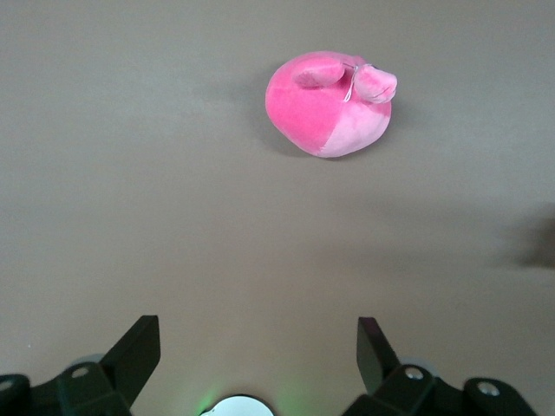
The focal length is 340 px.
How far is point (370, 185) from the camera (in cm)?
57.5
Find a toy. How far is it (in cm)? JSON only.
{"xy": [328, 99], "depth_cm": 41.7}
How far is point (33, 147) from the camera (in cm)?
59.8
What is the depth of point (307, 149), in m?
0.503
